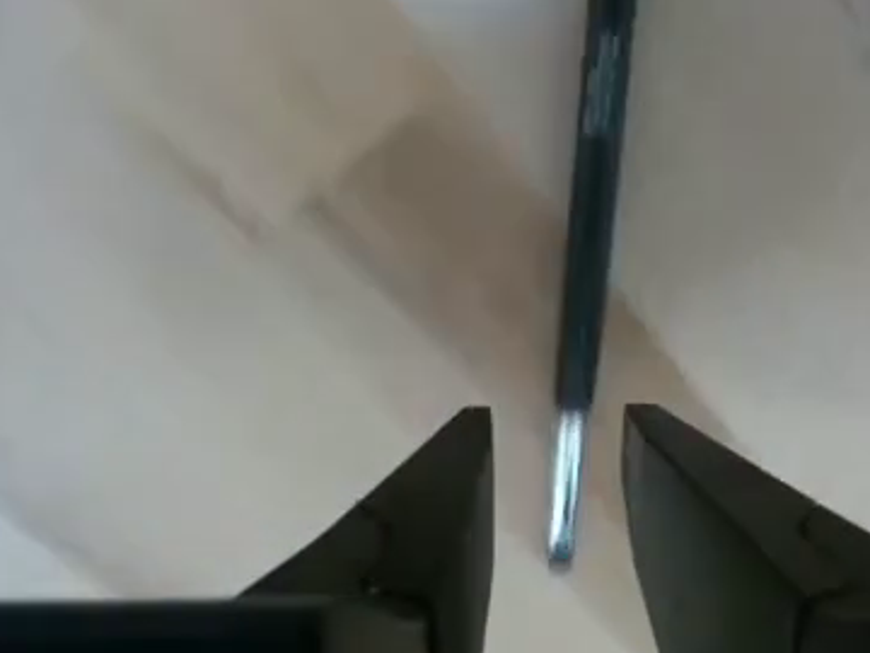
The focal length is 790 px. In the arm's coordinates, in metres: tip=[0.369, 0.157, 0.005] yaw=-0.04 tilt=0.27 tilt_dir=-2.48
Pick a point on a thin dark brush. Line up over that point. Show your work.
Thin dark brush: at (590, 201)
Spot straight below the gripper: (576, 398)
Offset right in the image ≈ 0.000 m
Offset up in the image ≈ 0.032 m
Image right, in the arm's axes = (cos(yaw), sin(yaw)) = (cos(-0.04), sin(-0.04)) = (0.999, -0.040)
Image up, in the arm's axes = (-sin(yaw), cos(yaw)) = (0.040, 0.999)
Move = offset right × image right + offset up × image up = 0.000 × (0.999, -0.040) + 0.032 × (0.040, 0.999) = (0.001, 0.032) m
Goal = tip + move = (0.369, 0.157) + (0.001, 0.032) = (0.370, 0.189) m
Length of the move = √(0.001² + 0.032²) = 0.032 m
Lined up before moving (within 0.02 m)? 0.032 ≥ 0.02, so no
